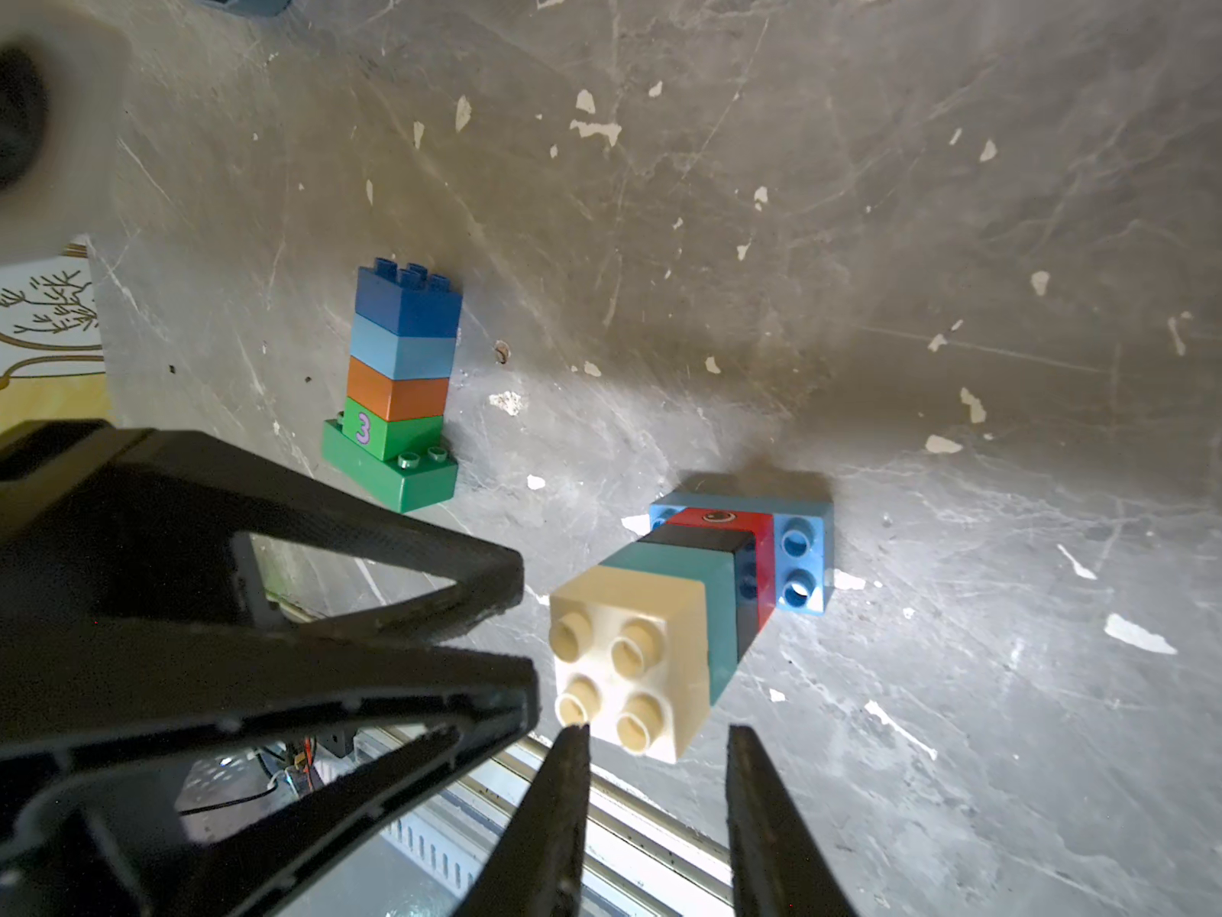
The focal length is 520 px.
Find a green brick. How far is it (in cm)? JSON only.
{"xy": [408, 488], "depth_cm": 24.3}
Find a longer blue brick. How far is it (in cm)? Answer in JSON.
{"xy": [402, 358], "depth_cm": 23.0}
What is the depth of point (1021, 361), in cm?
15.1
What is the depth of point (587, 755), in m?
0.092
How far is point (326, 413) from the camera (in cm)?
31.1
